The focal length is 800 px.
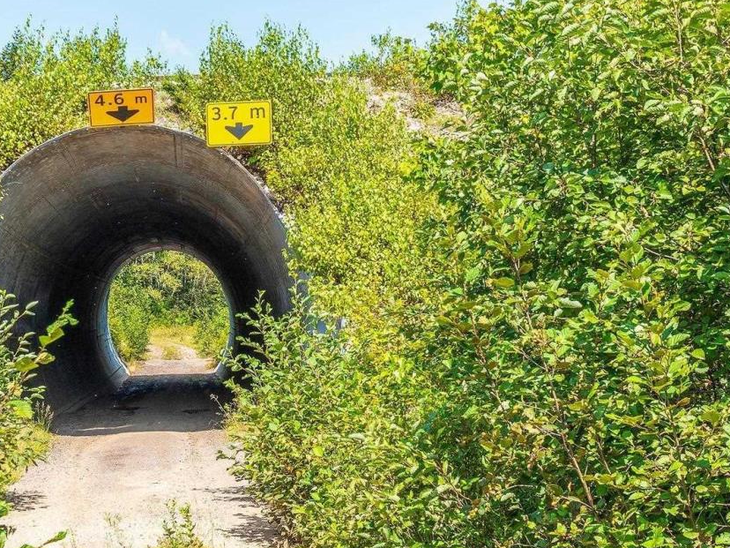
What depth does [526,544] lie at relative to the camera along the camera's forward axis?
6.08 meters

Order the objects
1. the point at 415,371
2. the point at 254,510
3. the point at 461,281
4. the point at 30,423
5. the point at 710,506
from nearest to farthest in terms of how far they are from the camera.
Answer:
the point at 710,506, the point at 461,281, the point at 415,371, the point at 254,510, the point at 30,423

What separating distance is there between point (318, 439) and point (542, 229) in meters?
4.43

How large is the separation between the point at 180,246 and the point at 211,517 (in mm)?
20120

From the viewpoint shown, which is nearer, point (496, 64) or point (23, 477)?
point (496, 64)

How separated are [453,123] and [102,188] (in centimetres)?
1455

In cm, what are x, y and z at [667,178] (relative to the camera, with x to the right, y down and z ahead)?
(212, -67, 615)

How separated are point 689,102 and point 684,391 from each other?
73.6 inches

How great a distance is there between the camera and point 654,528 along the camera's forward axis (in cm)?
502

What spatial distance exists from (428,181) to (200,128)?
426 inches

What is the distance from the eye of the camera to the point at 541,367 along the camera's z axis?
5703mm

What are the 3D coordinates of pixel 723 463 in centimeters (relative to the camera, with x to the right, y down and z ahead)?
(206, 111, 500)

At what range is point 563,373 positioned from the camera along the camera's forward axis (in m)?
5.76

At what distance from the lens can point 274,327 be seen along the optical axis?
38.6 ft

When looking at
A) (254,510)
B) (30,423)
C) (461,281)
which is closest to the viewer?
(461,281)

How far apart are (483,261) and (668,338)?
5.28 ft

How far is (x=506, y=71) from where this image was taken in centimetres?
691

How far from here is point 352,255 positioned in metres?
13.3

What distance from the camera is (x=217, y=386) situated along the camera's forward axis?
2904 cm

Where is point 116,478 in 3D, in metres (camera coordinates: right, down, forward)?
(-4.47, 3.69, 13.90)

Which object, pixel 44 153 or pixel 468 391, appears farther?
pixel 44 153

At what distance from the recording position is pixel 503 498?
591cm

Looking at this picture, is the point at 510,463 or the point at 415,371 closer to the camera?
the point at 510,463
